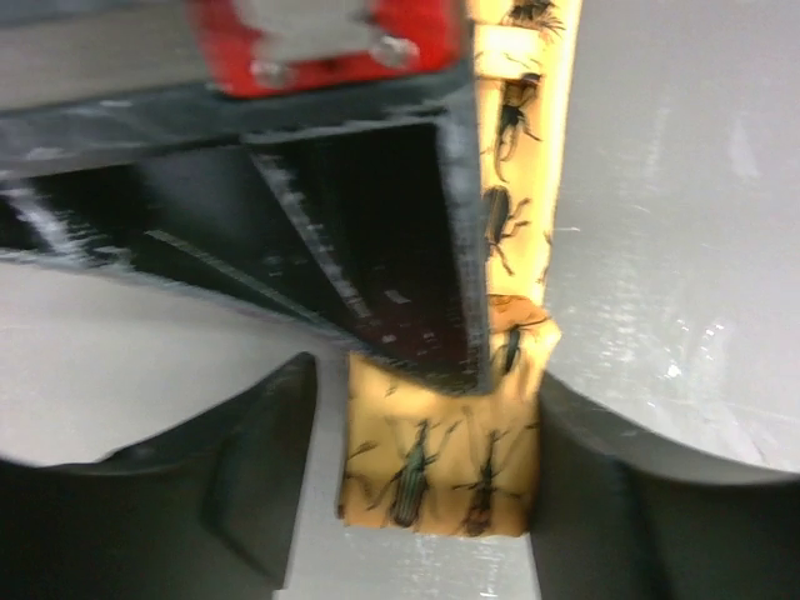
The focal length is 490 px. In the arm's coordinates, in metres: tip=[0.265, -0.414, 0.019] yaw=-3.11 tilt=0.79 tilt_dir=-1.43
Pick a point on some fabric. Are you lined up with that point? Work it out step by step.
Fabric: pixel (470, 446)
Going straight down, the gripper lands at: (409, 363)
Error right in the image ≈ 0.018 m
Error up in the image ≈ -0.011 m
Image right, in the arm's axes = (cos(yaw), sin(yaw)) = (cos(-3.11), sin(-3.11)) = (-1.000, -0.032)
Image up, in the arm's axes = (-sin(yaw), cos(yaw)) = (0.032, -1.000)
Move = error right × image right + error up × image up = 0.018 × (-1.000, -0.032) + (-0.011) × (0.032, -1.000) = (-0.018, 0.010) m
New position = tip + move = (0.265, -0.414) + (-0.018, 0.010) = (0.247, -0.404) m
Length of the move = √((-0.018)² + 0.010²) = 0.021 m
Lined up (within 0.02 m)? 0.021 ≥ 0.02, so no
